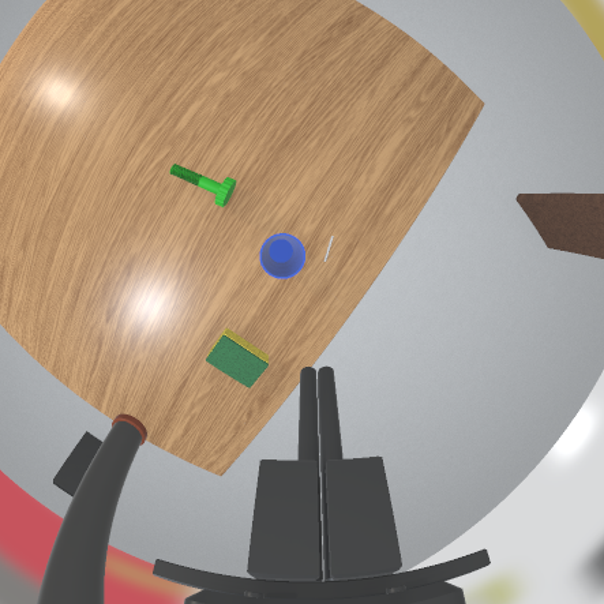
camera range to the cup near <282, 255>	18.5 in
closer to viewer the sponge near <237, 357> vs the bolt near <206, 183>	The bolt
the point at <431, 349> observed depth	64.5 in
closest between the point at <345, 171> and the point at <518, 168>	The point at <345, 171>
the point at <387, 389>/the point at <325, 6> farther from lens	The point at <387, 389>
